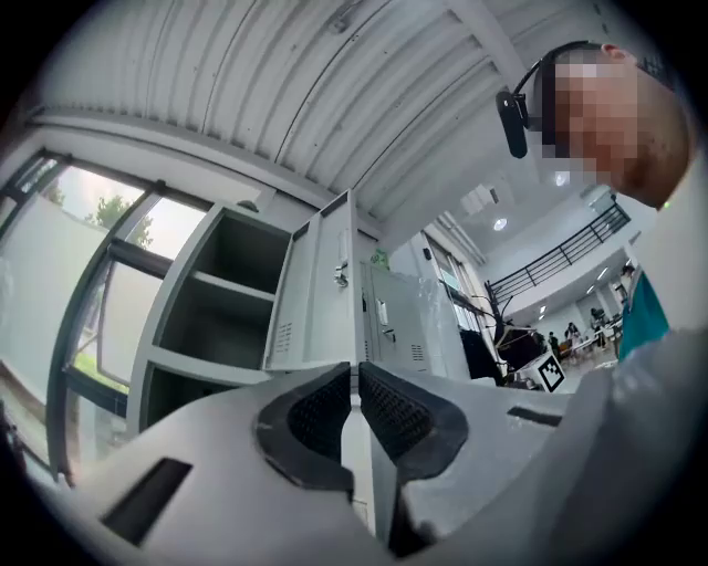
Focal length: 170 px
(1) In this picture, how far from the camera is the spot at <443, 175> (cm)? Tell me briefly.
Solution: Looks like 121.6 cm.
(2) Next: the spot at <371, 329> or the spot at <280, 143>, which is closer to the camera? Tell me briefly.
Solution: Going with the spot at <371, 329>.
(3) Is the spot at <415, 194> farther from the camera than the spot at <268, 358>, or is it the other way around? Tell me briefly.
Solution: The spot at <415, 194>, by depth.
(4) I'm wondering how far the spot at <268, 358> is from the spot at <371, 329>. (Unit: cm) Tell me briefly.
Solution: About 32.7 cm apart.
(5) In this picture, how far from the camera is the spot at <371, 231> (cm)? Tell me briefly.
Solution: 168.3 cm, roughly.
